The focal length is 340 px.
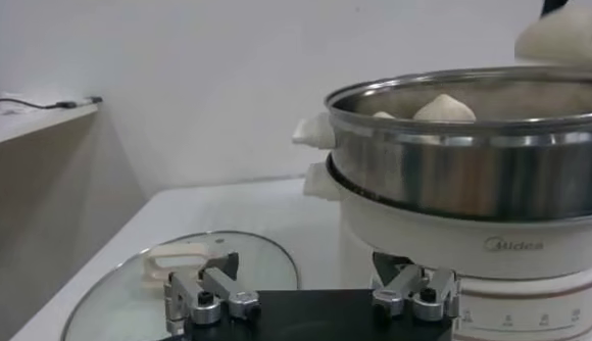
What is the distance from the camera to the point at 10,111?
657 mm

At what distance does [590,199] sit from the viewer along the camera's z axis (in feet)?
0.752

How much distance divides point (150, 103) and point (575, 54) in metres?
0.684

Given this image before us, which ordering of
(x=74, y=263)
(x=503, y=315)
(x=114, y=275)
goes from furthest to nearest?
1. (x=74, y=263)
2. (x=114, y=275)
3. (x=503, y=315)

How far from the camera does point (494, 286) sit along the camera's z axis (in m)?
0.266

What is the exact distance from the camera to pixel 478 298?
0.272m

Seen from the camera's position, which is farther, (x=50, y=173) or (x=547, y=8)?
(x=50, y=173)

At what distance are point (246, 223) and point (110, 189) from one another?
1.320 feet

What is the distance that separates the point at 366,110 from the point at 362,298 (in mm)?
319

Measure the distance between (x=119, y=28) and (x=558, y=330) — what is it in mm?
789

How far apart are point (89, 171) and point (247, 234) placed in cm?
46.8

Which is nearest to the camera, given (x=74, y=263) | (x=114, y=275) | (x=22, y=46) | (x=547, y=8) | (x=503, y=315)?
(x=503, y=315)

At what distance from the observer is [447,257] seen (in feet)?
0.890

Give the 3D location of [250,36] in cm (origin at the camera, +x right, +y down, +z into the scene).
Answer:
(-8.8, -25.7, 64.8)

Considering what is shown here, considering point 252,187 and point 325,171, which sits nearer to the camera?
point 325,171

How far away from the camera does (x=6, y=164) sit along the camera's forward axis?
758 millimetres

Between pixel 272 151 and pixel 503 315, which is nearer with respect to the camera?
pixel 503 315

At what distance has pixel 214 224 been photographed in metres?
0.589

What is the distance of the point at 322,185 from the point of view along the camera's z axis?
1.220 ft

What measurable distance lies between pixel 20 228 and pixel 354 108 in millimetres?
890

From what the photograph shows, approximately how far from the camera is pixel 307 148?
0.728 m

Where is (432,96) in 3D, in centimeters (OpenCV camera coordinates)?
(18.4, -10.0, 45.8)

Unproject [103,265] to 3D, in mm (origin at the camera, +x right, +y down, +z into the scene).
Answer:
(-297, 147, 503)
